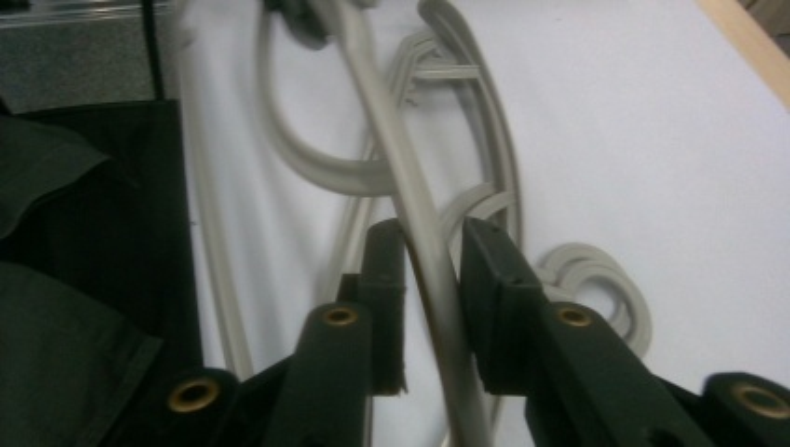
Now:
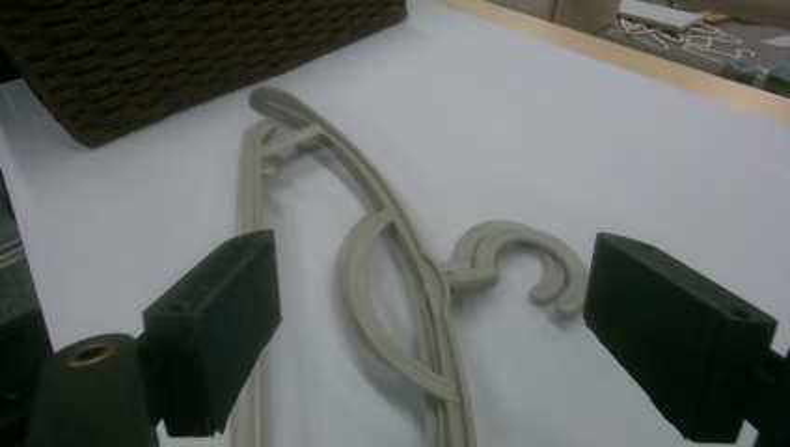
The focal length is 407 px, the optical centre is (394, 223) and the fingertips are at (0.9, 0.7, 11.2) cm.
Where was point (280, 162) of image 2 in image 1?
[422, 85]
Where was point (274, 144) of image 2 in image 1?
[428, 69]
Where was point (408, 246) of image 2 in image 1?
[510, 239]
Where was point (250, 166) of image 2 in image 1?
[399, 82]
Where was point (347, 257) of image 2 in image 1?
[453, 227]
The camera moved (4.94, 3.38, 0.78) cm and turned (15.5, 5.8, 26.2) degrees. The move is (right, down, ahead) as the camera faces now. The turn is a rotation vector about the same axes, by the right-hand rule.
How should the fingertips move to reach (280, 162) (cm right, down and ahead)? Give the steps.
Same point in image 1: (422, 85)
Lens distortion: small
Corrected for the turn = (422, 85) rotated by (-15.5, -5.8, -26.2) degrees = (345, 207)
Shift in x = 345 - 280 = 65 px
Pixels from centre = 345 - 394 = -49 px
Depth = (focal length * move right - pixels from centre * move ahead) / shift = (407 * 4.94 - (-49) * 0.78) / 65 = (2010.58 - (-38.22)) / 65 = 2048.8 / 65 = 31.5 cm
Right of the camera = (x - centre x) * depth / focal length = (280 - 394) * 31.5 / 407 = -8.8 cm
Down from the camera = (y - centre y) * depth / focal length = (162 - 223) * 31.5 / 407 = -4.7 cm
From the fingertips = (right, down, depth) - fingertips = (-8.8, -4.7, 31.5) - (0.9, 0.7, 11.2) = (-9.7, -5.4, 20.3) cm
Between the fingers? no
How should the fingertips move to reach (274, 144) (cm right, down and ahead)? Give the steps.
Same point in image 1: (428, 69)
Lens distortion: small
Corrected for the turn = (428, 69) rotated by (-15.5, -5.8, -26.2) degrees = (344, 192)
Shift in x = 344 - 274 = 70 px
Pixels from centre = 344 - 394 = -50 px
Depth = (focal length * move right - pixels from centre * move ahead) / shift = (407 * 4.94 - (-50) * 0.78) / 70 = (2010.58 - (-39)) / 70 = 2049.58 / 70 = 29.3 cm
Right of the camera = (x - centre x) * depth / focal length = (274 - 394) * 29.3 / 407 = -8.6 cm
Down from the camera = (y - centre y) * depth / focal length = (144 - 223) * 29.3 / 407 = -5.7 cm
From the fingertips = (right, down, depth) - fingertips = (-8.6, -5.7, 29.3) - (0.9, 0.7, 11.2) = (-9.5, -6.4, 18.1) cm
Between the fingers? no
